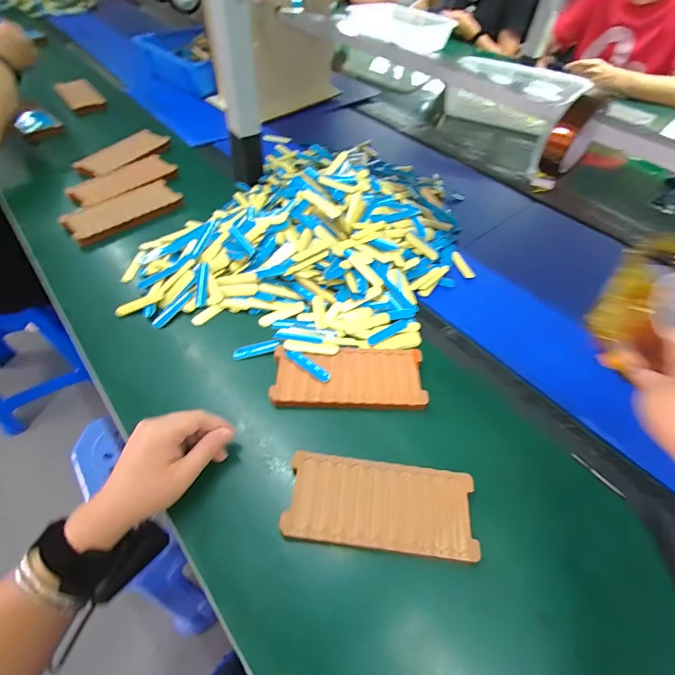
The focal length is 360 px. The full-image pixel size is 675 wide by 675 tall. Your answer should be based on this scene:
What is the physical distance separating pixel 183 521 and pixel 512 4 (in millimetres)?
1946

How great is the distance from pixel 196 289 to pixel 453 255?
0.391m

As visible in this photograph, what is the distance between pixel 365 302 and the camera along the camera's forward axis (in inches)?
18.64

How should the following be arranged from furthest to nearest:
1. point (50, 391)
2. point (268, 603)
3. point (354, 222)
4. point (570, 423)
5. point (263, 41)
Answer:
point (50, 391) > point (263, 41) > point (354, 222) > point (570, 423) > point (268, 603)

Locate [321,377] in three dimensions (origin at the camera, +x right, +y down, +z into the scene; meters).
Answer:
(-0.019, 0.046, 0.407)

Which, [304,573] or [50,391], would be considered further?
[50,391]

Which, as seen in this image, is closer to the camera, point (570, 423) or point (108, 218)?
point (570, 423)

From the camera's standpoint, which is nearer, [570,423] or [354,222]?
[570,423]

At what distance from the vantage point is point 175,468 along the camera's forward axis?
30.9cm

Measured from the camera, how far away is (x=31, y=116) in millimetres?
639

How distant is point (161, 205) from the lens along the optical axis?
60.1cm

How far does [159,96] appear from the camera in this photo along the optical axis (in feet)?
2.846

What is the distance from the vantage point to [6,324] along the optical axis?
2.917 feet

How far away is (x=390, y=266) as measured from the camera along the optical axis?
1.681 feet

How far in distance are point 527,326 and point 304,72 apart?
782mm

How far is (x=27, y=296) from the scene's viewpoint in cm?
88.2

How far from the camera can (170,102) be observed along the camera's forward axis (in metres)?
0.852

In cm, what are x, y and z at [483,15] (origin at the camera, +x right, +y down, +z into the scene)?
(57.1, -126.2, 139.5)

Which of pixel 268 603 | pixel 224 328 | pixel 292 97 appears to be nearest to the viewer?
pixel 268 603

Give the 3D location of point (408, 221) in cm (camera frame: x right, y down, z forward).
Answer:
(11.0, -17.9, 55.2)

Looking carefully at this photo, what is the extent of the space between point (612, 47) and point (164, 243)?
153.6 centimetres

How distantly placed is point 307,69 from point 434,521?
3.179 feet

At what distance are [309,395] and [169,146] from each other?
612 mm
